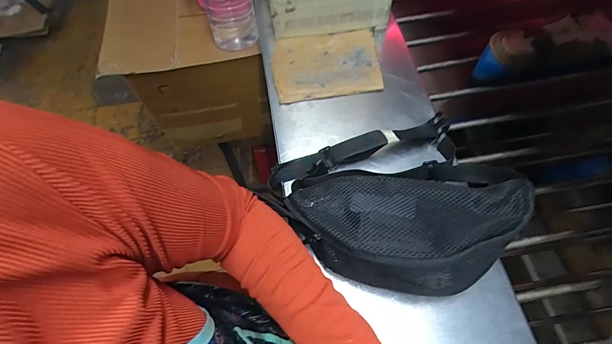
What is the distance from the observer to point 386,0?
55.0 cm

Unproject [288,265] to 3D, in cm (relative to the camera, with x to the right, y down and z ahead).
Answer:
(-1.6, 8.5, 31.4)

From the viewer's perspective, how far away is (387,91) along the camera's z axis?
53.2 cm

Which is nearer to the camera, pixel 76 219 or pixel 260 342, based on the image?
pixel 76 219

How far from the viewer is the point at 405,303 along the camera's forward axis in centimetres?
38.7

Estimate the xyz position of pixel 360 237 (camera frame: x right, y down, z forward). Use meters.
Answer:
(0.054, 0.064, 0.340)

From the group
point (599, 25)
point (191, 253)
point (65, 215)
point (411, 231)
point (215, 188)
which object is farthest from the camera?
point (599, 25)

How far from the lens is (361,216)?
35.7 cm

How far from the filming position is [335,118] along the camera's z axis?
20.06 inches

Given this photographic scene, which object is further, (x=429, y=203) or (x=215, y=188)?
(x=429, y=203)

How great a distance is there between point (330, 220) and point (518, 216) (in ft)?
0.605

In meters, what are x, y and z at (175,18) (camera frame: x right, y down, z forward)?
(-0.293, -0.346, 0.777)

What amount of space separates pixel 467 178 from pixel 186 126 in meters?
0.675

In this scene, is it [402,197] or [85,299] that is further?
[402,197]

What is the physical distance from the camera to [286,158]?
478 mm

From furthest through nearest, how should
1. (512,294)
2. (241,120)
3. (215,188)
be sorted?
(241,120), (512,294), (215,188)

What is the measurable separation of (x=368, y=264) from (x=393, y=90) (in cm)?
29.7

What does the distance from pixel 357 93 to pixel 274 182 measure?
197mm

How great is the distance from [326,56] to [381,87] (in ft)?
0.360

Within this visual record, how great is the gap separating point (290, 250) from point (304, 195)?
0.297ft

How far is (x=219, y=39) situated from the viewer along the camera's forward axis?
0.716m

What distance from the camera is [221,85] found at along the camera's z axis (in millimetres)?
749

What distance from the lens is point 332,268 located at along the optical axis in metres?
0.380
